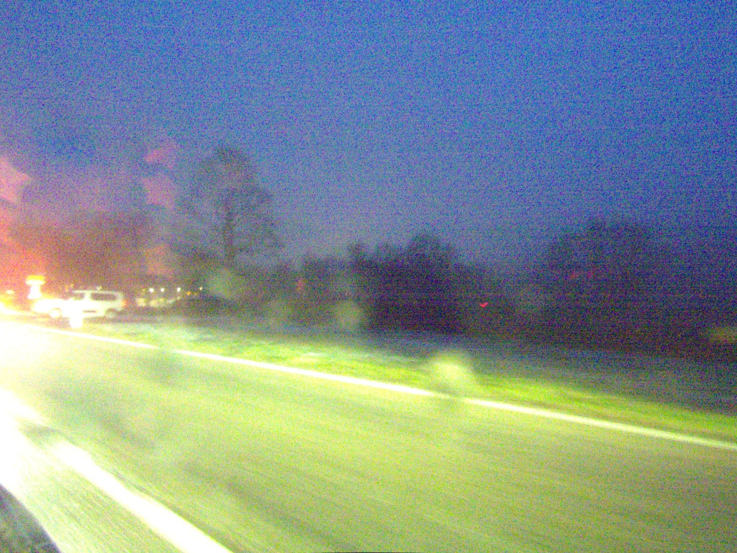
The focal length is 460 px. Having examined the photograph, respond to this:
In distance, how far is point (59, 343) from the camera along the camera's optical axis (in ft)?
41.2

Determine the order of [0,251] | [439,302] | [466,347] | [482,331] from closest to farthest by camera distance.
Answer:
[466,347] < [482,331] < [439,302] < [0,251]

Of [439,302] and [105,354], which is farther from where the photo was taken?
[439,302]

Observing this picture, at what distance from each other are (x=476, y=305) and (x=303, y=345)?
1282 centimetres

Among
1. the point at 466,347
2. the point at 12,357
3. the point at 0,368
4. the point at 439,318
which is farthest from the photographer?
the point at 439,318

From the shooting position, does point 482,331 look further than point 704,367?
Yes

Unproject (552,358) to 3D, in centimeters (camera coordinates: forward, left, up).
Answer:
(1196, -480, -209)

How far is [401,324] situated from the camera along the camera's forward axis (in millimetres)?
25520

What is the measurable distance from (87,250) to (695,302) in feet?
145

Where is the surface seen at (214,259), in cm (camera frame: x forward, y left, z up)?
(5511, 1840, 194)

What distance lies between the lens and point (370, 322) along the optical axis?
26753 mm

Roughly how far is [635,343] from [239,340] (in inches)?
525

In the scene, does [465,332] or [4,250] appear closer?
[465,332]

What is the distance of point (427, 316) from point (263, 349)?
1545 cm

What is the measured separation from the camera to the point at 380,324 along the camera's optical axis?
2610 cm

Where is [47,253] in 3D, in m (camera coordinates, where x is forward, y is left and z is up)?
(41.69, 28.97, 2.05)

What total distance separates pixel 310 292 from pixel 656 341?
28.1 m

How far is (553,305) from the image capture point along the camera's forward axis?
1825cm

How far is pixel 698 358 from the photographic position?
13994mm

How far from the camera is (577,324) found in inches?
830

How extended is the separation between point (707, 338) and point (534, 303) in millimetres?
6766

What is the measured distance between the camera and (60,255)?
4370cm

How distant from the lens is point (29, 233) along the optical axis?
4770cm
